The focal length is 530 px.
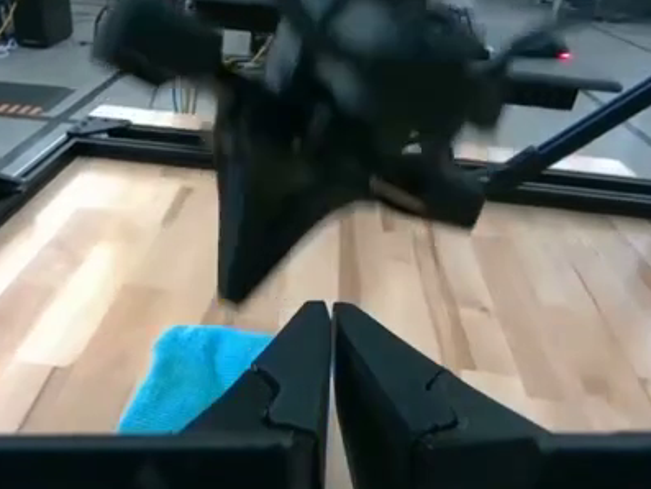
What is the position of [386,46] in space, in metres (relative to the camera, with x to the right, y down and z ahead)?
(0.021, -0.069, 0.186)

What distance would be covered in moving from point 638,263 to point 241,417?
0.579 meters

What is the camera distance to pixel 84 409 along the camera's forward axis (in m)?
0.320

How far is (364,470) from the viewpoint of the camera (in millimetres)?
81

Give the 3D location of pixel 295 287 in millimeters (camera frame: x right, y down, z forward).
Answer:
(-26, 36, 447)

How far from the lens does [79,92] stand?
10.209ft

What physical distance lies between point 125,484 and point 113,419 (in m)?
0.320

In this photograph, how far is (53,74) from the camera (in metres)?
3.324

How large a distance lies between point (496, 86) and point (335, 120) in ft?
0.206

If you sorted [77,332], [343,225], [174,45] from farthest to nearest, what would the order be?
[343,225] → [77,332] → [174,45]

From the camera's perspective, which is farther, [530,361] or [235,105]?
[530,361]

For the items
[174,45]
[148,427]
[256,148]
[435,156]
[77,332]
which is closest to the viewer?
[174,45]

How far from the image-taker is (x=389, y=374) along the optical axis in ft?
0.243

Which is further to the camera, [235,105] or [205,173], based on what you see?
[205,173]

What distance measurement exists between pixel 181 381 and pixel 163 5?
24.4 cm

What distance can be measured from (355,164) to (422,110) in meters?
0.050

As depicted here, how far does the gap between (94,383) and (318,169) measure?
0.224 metres

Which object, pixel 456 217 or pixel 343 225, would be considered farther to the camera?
pixel 343 225

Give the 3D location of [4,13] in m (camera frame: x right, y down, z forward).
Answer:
(-2.362, -1.694, 3.649)

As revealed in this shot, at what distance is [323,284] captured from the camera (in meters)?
0.456

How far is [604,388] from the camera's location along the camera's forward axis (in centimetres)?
39.5

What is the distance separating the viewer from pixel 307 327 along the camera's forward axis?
9.1cm

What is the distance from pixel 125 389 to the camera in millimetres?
336
